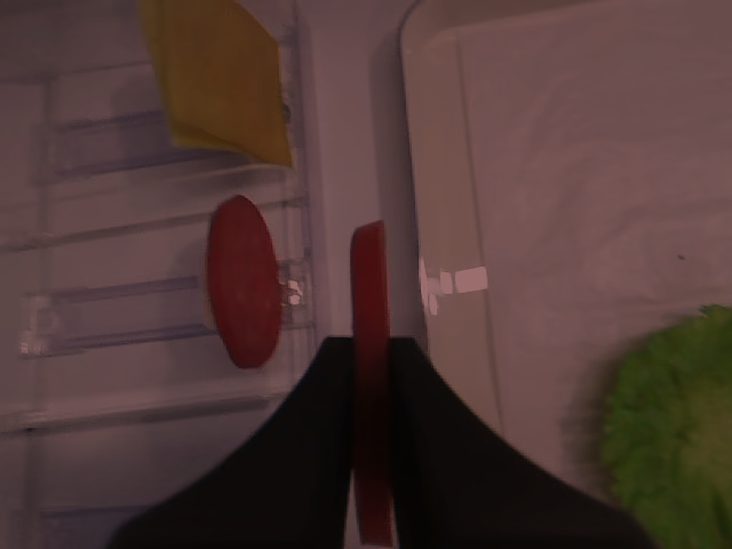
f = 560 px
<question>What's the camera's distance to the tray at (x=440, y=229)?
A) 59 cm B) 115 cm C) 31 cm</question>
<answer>C</answer>
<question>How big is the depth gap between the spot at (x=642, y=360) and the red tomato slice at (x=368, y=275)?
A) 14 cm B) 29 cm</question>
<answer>A</answer>
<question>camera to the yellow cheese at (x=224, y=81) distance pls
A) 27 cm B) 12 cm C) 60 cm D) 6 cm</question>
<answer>A</answer>
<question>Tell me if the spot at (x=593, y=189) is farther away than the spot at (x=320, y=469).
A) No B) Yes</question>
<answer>B</answer>
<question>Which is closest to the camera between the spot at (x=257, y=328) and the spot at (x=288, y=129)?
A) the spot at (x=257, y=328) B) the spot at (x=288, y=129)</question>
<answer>A</answer>
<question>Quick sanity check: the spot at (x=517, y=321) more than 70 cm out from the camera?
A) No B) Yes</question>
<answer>A</answer>
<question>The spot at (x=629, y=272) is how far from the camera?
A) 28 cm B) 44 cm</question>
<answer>A</answer>
